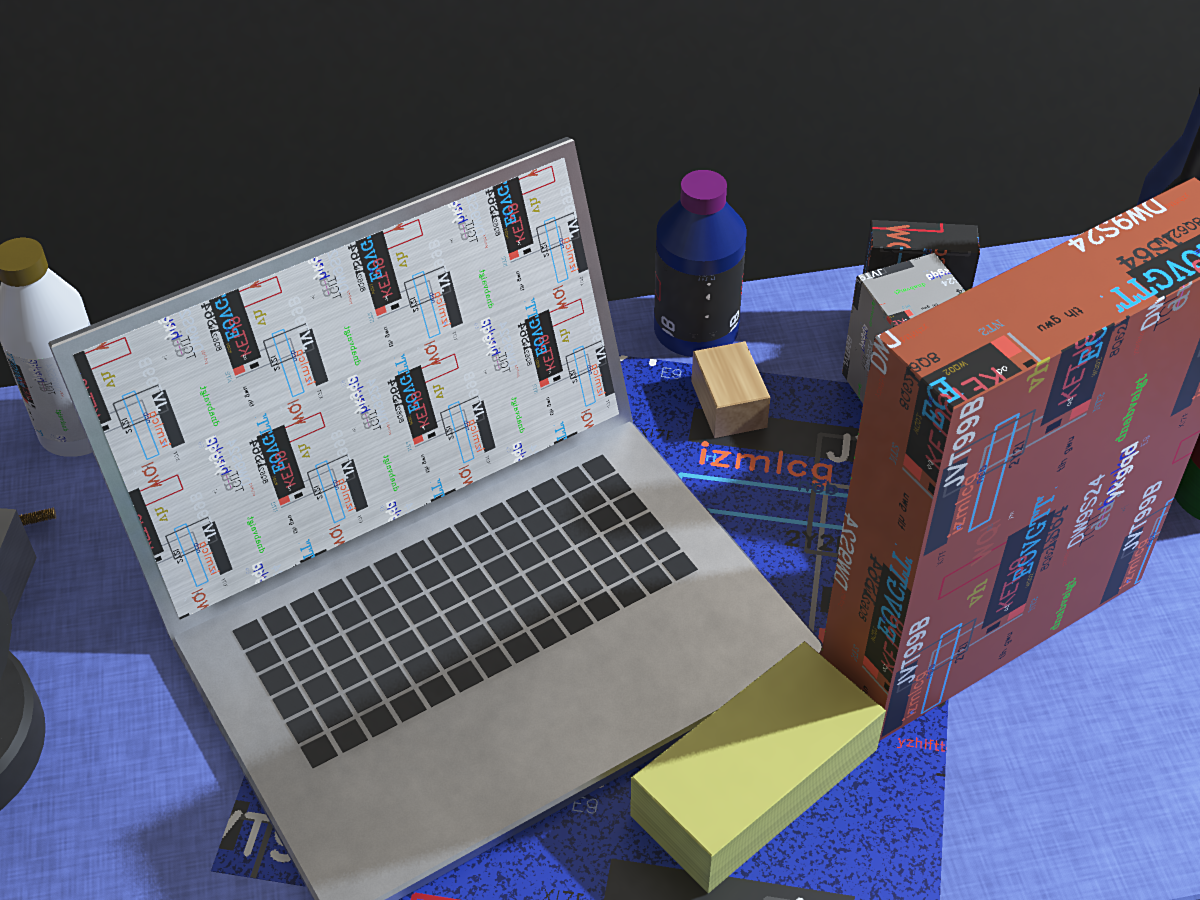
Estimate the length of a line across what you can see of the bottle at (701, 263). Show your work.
True size ≈ 5.9 cm
Edge pixels: (655, 262), (743, 264)
Apparent size = √((743 - 655)² + (264 - 262)²) = 88 px
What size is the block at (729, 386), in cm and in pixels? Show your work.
True size ≈ 6.2 cm
Edge pixels: (713, 347), (747, 431)
Apparent size = √((747 - 713)² + (431 - 347)²) = 91 px
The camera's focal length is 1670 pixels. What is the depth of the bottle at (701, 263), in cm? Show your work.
Distance from the camera = focal length · true size / apparent size = 1670 · 5.9 / 88 = 112.0 cm
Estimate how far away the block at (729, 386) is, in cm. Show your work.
Distance from the camera = focal length · true size / apparent size = 1670 · 6.2 / 91 = 113.8 cm
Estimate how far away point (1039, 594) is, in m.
0.960
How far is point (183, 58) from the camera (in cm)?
133.6
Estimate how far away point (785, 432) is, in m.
1.128
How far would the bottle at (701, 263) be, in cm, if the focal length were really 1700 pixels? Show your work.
Distance from the camera = focal length · true size / apparent size = 1700 · 5.9 / 88 = 114.0 cm
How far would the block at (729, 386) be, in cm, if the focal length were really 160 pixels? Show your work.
Distance from the camera = focal length · true size / apparent size = 160 · 6.2 / 91 = 10.9 cm
